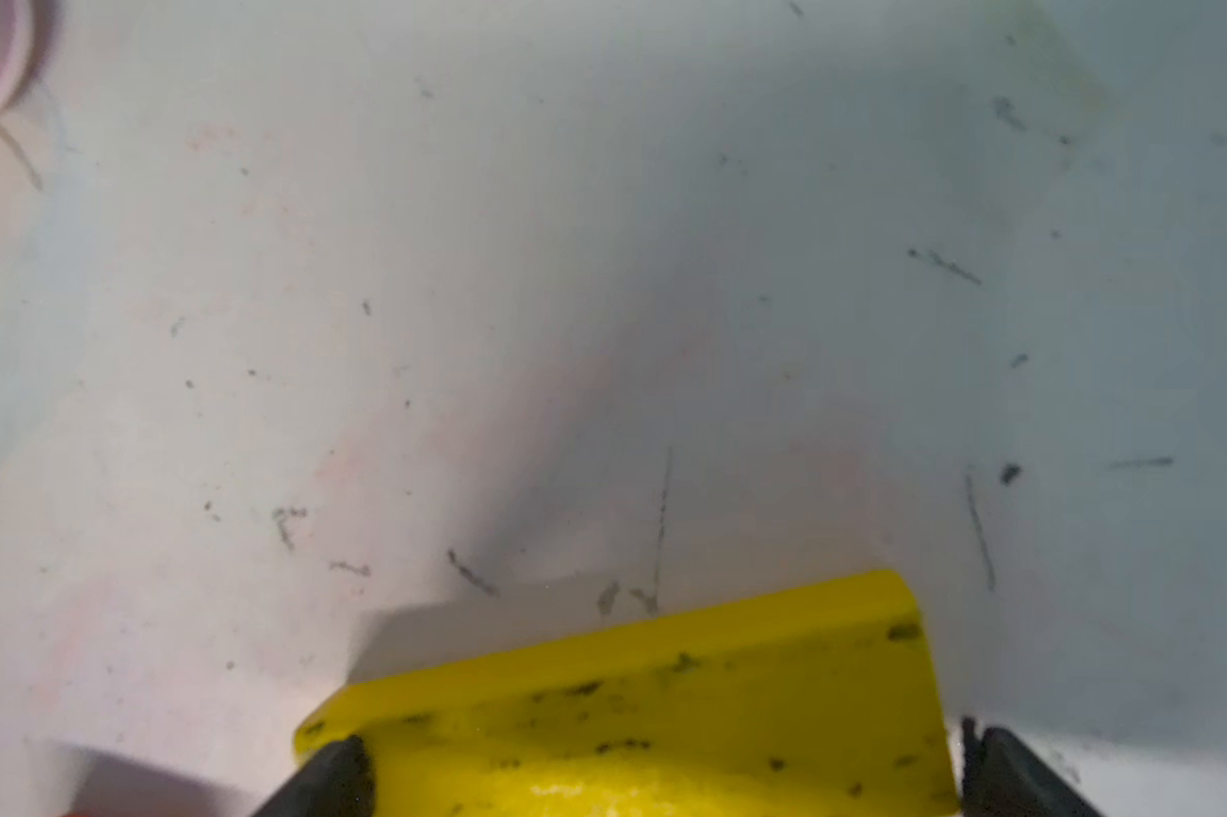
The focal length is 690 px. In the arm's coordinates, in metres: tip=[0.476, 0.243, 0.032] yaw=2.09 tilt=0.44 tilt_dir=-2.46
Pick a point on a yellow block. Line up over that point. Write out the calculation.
Yellow block: at (648, 756)
Going straight down, the gripper lands at: (655, 764)
Error right in the picture ≈ -0.001 m
Error up in the picture ≈ 0.003 m
Picture right, in the arm's axes = (cos(yaw), sin(yaw)) = (cos(2.09), sin(2.09)) = (-0.496, 0.868)
Picture up, in the arm's axes = (-sin(yaw), cos(yaw)) = (-0.868, -0.496)
Move = error right * picture right + error up * picture up = -0.001 * (-0.496, 0.868) + 0.003 * (-0.868, -0.496) = (-0.002, -0.002) m
Goal = tip + move = (0.476, 0.243) + (-0.002, -0.002) = (0.474, 0.241) m
Length of the move = sqrt((-0.002)^2 + (-0.002)^2) = 0.003 m
Lined up before the move (within 0.02 m)? 0.003 < 0.02, so yes
